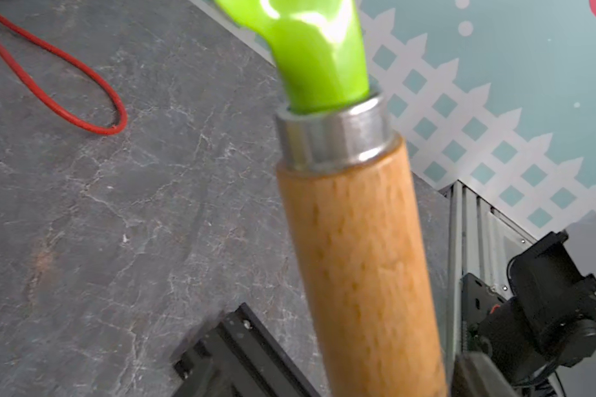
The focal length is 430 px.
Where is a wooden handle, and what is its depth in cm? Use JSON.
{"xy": [350, 211], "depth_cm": 6.2}
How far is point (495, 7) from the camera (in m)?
0.627
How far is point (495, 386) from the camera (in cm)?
7.2
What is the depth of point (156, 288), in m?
0.317
